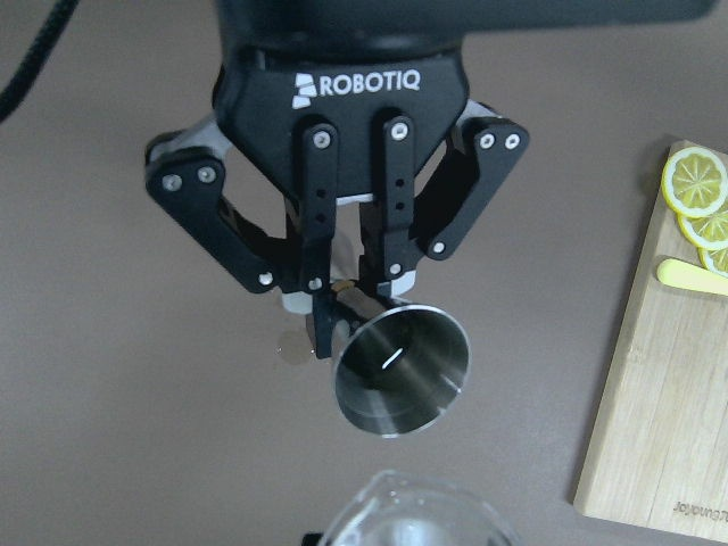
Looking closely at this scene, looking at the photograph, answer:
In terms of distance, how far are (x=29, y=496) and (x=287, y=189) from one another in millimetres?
372

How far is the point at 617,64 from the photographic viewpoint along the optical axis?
0.444 meters

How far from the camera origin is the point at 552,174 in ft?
1.444

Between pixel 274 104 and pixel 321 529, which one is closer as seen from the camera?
pixel 274 104

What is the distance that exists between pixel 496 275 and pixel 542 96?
153mm

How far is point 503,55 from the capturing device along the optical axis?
0.429 m

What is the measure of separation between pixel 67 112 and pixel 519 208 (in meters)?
0.355

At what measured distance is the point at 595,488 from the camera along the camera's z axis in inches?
17.40

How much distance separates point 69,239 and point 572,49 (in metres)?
0.425

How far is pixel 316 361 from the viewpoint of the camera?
0.419 metres

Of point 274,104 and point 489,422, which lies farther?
point 489,422

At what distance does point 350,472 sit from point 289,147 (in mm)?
334

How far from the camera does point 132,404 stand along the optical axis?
1.312ft

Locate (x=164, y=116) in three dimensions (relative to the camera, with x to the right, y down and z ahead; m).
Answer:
(-0.150, -0.116, 0.393)

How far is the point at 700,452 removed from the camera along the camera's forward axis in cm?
45.5

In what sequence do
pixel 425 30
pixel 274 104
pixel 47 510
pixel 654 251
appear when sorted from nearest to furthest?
pixel 425 30 < pixel 274 104 < pixel 47 510 < pixel 654 251

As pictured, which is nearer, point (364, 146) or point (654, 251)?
point (364, 146)

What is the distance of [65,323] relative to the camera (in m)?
0.390

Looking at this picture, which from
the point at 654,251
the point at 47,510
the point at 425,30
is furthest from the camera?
the point at 654,251

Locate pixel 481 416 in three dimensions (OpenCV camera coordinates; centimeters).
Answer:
(9.8, 12.2, 44.2)

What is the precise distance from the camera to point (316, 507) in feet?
1.396

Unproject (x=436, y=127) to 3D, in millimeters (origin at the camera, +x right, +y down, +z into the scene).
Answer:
(23, -48, 175)

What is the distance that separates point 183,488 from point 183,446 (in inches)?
1.32
